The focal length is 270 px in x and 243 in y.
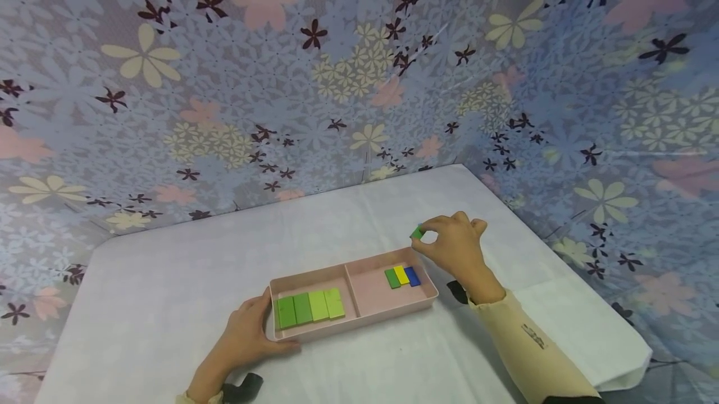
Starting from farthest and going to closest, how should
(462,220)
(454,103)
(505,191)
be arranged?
(505,191) > (454,103) > (462,220)

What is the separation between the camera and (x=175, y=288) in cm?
56.4

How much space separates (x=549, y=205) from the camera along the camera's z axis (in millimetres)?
609

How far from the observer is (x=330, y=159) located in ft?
2.177

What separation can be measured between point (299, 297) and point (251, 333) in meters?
0.108

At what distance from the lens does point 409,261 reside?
587 mm

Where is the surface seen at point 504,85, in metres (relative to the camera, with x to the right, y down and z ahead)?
(0.334, -0.280, 0.589)

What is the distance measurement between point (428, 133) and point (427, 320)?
476mm

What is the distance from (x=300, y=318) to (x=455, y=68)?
25.10 inches

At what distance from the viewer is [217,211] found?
27.69 inches

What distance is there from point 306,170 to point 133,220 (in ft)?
1.390

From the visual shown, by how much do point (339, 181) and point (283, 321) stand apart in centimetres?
40.6

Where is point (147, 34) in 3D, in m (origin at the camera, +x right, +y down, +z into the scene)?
(-0.265, -0.242, 0.354)

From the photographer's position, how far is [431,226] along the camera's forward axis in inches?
19.27

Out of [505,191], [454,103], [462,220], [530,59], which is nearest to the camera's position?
[462,220]

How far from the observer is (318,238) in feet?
2.141

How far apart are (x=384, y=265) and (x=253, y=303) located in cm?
27.4

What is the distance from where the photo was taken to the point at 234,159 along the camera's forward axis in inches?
22.73

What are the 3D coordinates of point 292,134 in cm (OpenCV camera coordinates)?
(-12.3, -15.4, 56.4)

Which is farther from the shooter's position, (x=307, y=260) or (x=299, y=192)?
(x=299, y=192)

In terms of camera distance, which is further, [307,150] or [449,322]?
[307,150]

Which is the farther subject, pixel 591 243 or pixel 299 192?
pixel 299 192

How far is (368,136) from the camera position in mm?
627
